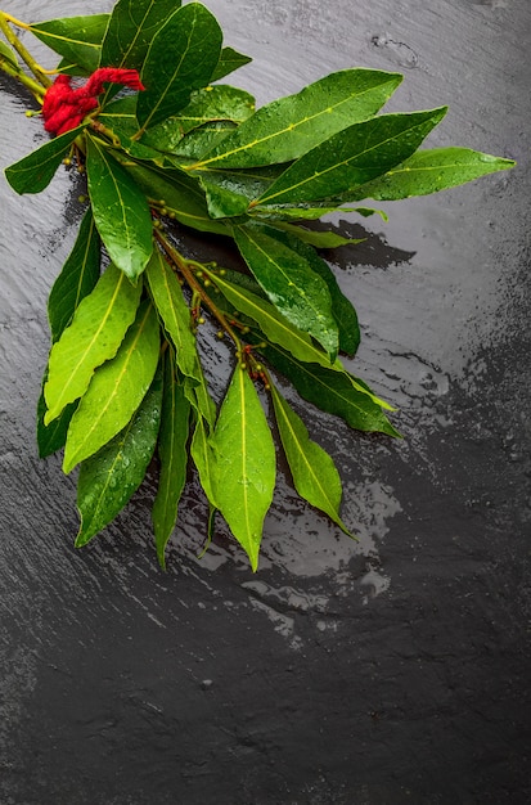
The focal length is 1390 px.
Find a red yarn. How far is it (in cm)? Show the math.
Position in the image: (81, 98)
Edge pixels: (44, 117), (135, 70)
Size in the image = √((135 - 44)² + (117 - 70)²) = 102 px
True size ≈ 4.1 cm
Distance = focal length × true size / size in the image = 1390 × 4.1 / 102 = 55.9 cm
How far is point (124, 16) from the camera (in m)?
0.52
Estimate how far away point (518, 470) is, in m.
0.61
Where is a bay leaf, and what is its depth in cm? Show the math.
Position in the image: (170, 458)
Edge pixels: (162, 566), (170, 350)
Size in the image = √((170 - 162)² + (566 - 350)²) = 216 px
True size ≈ 8.8 cm
Distance = focal length × true size / size in the image = 1390 × 8.8 / 216 = 56.6 cm
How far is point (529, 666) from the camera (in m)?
0.61
